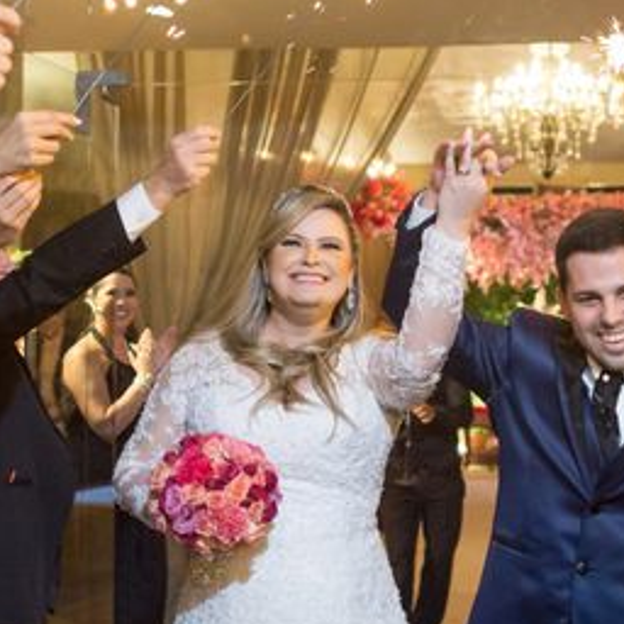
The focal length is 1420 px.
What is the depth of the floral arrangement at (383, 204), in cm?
380.7
